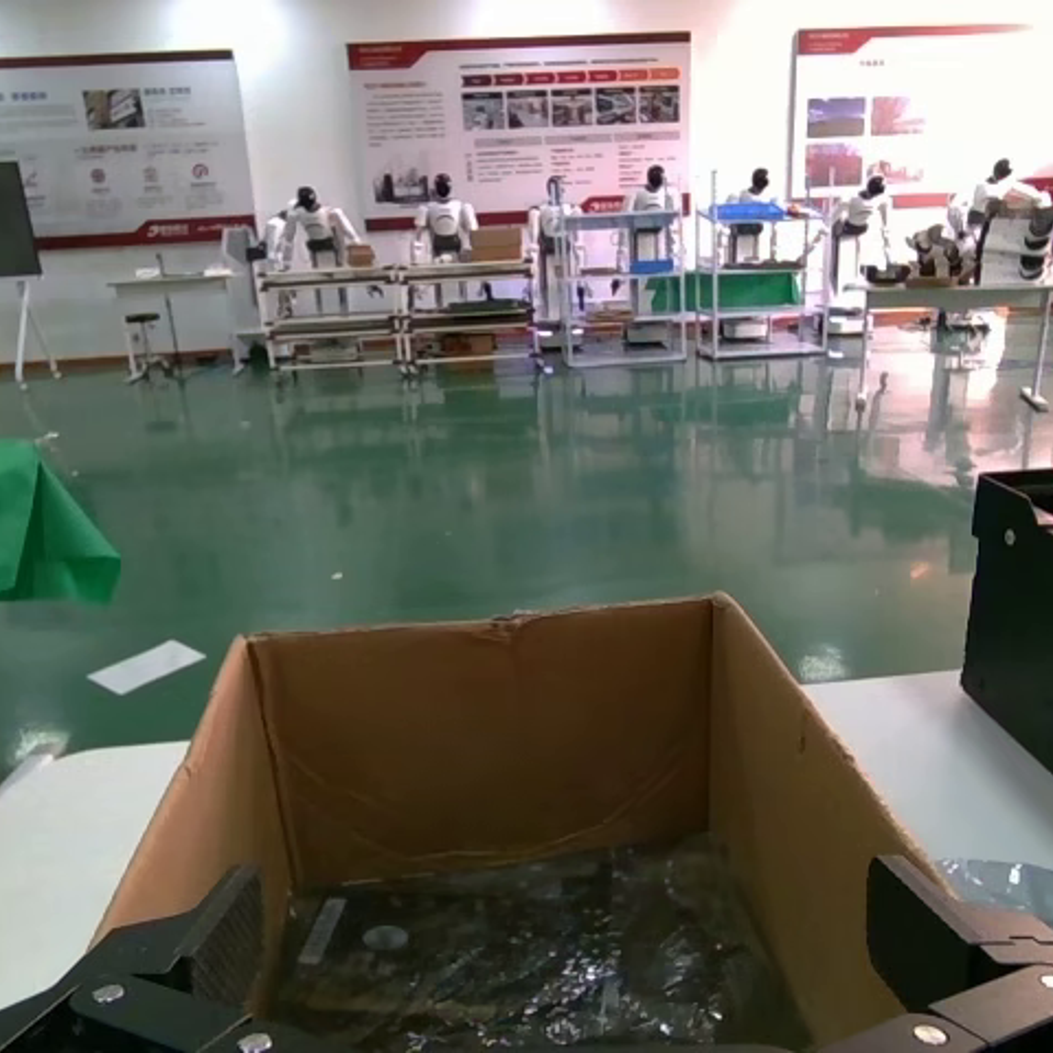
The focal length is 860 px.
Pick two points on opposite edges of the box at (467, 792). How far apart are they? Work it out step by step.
Real size ≈ 25.6 cm
Edge pixels: (181, 768), (903, 830)
Size in pixels = √((903 - 181)² + (830 - 768)²) = 725 px
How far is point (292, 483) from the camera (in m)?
3.822
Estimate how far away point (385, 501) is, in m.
3.554
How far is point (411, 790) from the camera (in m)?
0.449
